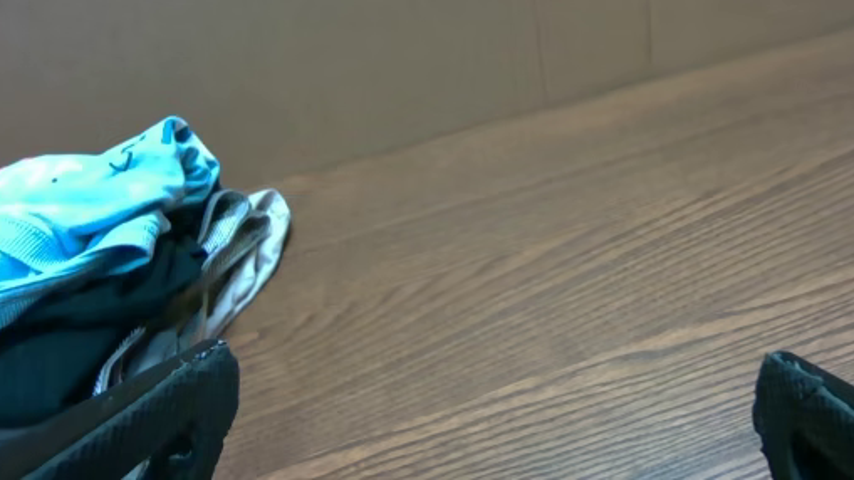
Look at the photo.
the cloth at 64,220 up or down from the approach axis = down
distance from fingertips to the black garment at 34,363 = 28 cm
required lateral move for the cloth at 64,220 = left
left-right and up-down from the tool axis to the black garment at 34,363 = 22 cm left; 12 cm down
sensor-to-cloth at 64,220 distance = 29 cm
